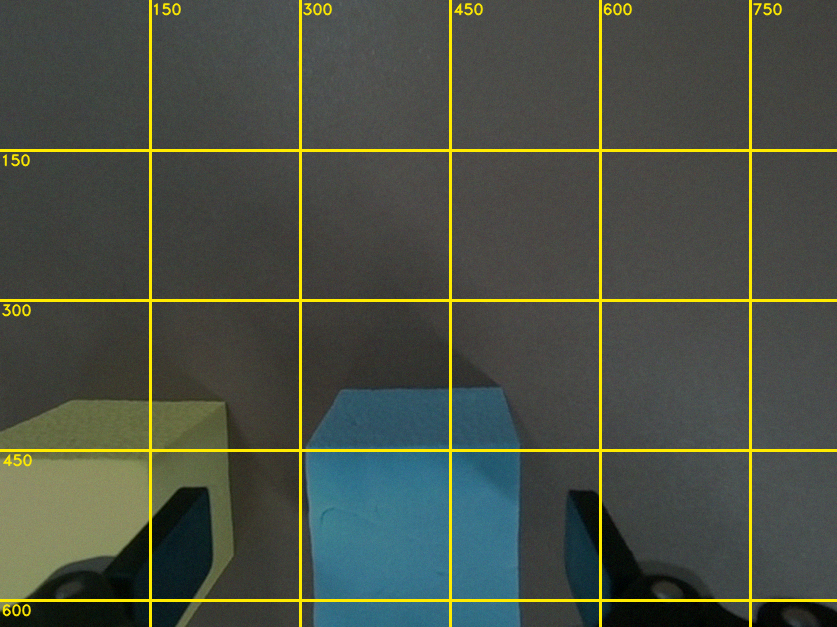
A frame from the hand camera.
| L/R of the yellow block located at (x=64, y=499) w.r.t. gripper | left |
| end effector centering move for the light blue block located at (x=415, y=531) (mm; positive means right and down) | [7, 3] |
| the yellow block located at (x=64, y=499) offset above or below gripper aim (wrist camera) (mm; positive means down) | -5 |
